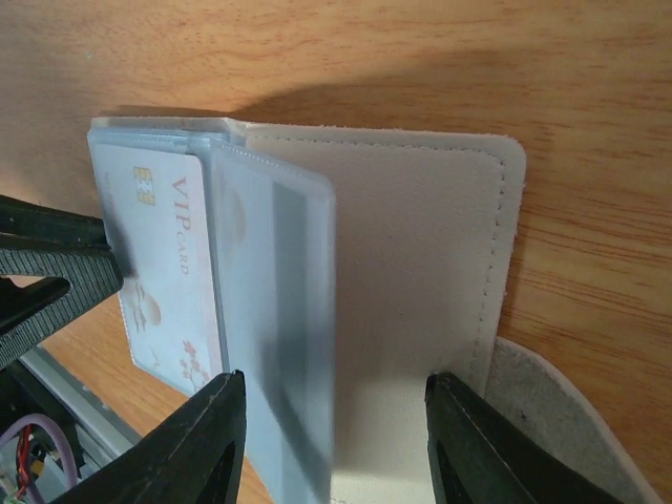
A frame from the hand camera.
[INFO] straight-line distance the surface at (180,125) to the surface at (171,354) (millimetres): 79
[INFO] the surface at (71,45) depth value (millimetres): 153
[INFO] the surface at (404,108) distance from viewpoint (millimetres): 84
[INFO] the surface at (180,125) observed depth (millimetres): 124
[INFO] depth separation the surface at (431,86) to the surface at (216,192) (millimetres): 31
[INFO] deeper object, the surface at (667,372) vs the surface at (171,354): surface at (171,354)
